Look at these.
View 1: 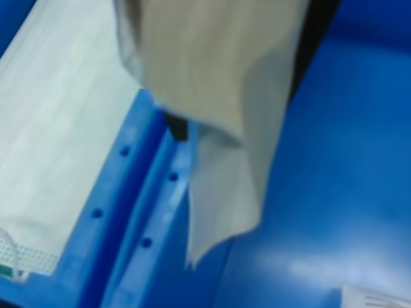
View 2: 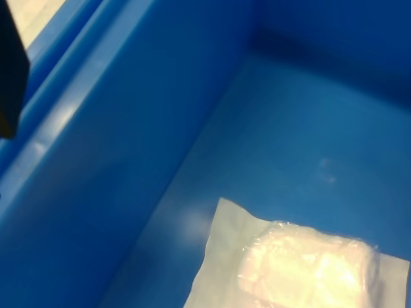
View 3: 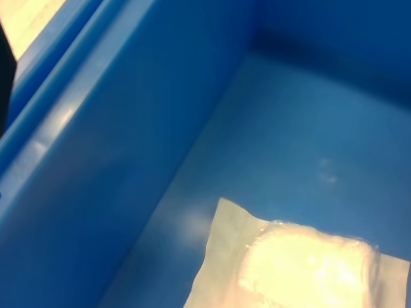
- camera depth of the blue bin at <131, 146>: 22.2 cm
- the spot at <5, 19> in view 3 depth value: 31.0 cm
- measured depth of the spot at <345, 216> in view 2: 27.3 cm
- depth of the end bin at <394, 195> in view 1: 28.6 cm
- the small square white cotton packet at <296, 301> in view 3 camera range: 23.1 cm
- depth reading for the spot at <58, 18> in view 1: 33.0 cm
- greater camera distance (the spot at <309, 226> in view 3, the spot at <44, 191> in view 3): The spot at <309, 226> in view 3
